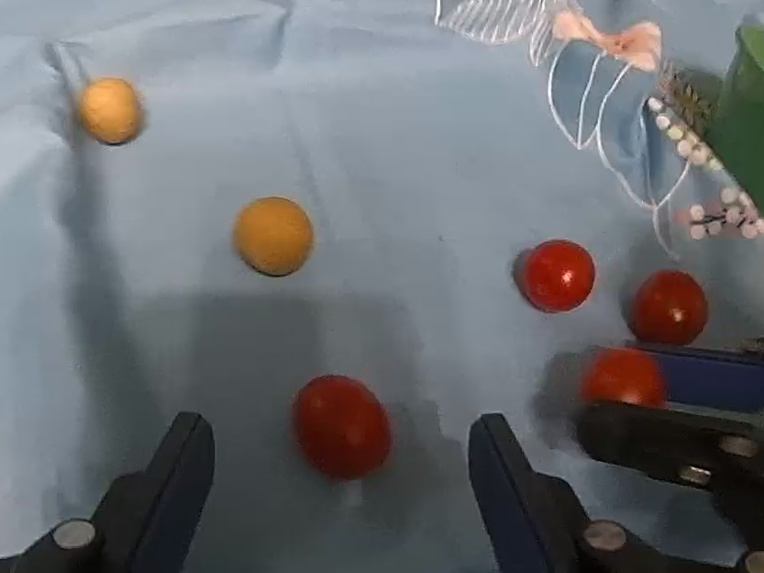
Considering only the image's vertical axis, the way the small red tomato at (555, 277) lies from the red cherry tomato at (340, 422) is up.
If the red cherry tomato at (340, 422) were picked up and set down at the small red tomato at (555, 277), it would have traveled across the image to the right.
